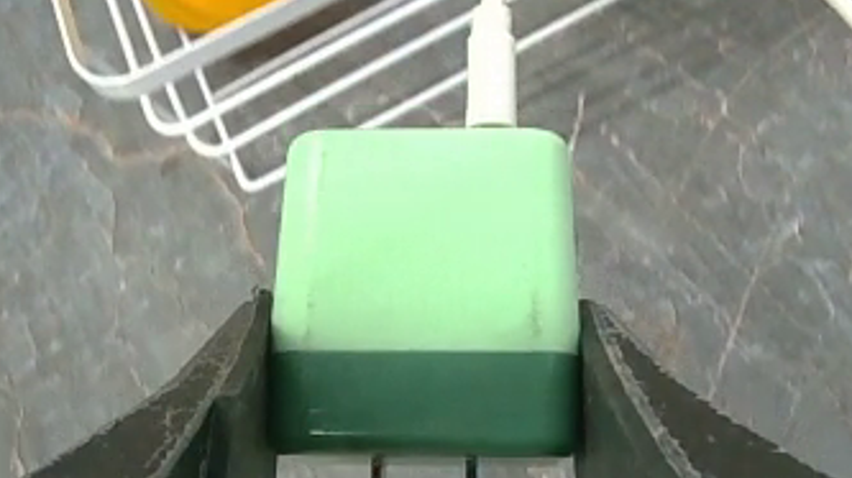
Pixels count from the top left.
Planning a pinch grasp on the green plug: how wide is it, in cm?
About 4.0 centimetres.

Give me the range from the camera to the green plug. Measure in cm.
About 13.1 centimetres.

